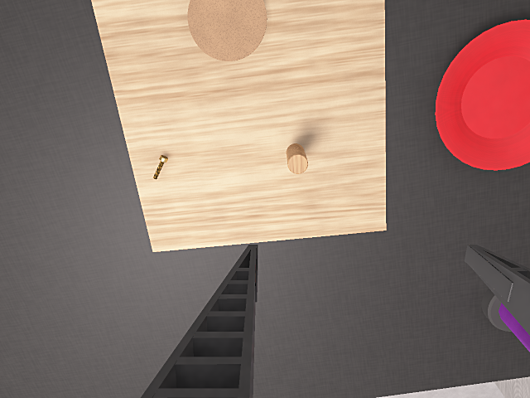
lateral and vertical end effector move to the plate at <489, 99> ... Right: 25 cm, up: 4 cm
axial distance tip to the bolt at <160, 166> ... 36 cm
Euclidean distance to the coaster at <227, 26> from fingertips ... 39 cm
the cylinder at <296, 158> z-depth ... 45 cm
estimated depth of the plate at <489, 99> ... 48 cm
the spot at pixel <144, 50> fingertip range ... 42 cm
the bolt at <160, 166> left/right of gripper ... Left
the spot at pixel <192, 128> offset from gripper (L/R) ... Left: 14 cm
